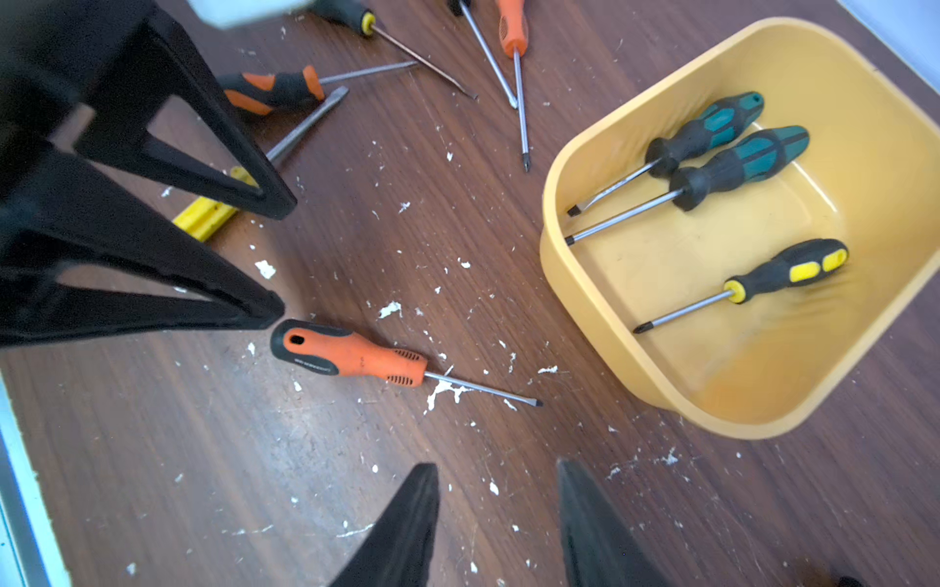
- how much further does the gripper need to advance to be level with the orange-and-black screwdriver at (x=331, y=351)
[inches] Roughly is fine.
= 3
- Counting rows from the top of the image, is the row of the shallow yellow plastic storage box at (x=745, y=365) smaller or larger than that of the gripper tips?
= Smaller.
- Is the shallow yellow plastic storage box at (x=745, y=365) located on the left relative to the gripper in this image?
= No.
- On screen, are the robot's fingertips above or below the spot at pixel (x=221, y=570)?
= Above.
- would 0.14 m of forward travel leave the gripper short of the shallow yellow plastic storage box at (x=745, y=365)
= No.
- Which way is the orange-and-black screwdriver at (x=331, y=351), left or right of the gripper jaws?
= left
